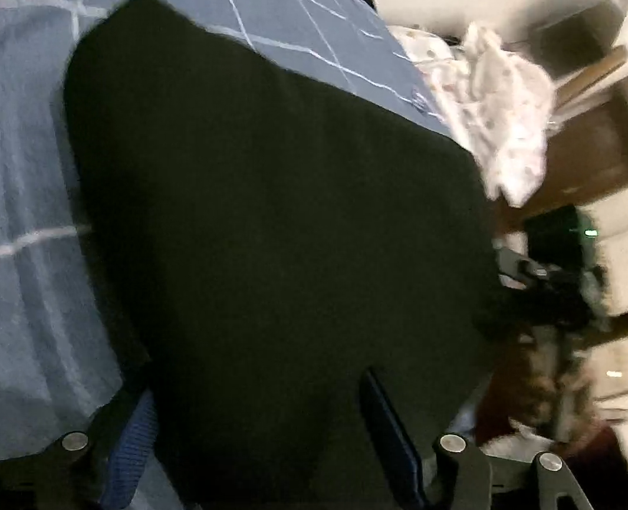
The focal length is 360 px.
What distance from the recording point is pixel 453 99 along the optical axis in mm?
888

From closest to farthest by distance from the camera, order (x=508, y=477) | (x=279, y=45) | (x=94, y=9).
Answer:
(x=508, y=477) < (x=94, y=9) < (x=279, y=45)

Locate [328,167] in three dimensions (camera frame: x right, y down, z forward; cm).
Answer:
(0.7, -4.1, 16.6)

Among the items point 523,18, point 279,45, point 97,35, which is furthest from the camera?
point 523,18

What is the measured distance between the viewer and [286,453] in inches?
4.30

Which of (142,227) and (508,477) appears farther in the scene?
(142,227)

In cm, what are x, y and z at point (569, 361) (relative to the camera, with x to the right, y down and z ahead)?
(23.6, 9.0, 25.9)

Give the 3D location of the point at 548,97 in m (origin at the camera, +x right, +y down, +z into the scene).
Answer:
(0.811, -0.531, 0.957)

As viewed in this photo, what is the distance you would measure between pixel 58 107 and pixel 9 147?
0.092 feet

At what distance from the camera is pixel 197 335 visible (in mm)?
102

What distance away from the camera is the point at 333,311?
0.479 ft

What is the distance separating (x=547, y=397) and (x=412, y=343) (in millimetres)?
204

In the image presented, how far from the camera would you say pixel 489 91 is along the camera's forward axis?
0.899 metres

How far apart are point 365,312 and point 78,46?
0.535 ft

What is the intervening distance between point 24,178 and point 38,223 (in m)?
0.018

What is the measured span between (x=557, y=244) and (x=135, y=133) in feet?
1.121

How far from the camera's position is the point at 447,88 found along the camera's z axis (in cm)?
86.6

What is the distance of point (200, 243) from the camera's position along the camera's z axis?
109 mm

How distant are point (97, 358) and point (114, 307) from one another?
1.8 cm

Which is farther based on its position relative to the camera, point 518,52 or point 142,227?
point 518,52

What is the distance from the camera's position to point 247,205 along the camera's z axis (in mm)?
126

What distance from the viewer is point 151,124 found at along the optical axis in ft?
0.344

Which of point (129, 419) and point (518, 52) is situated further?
point (518, 52)
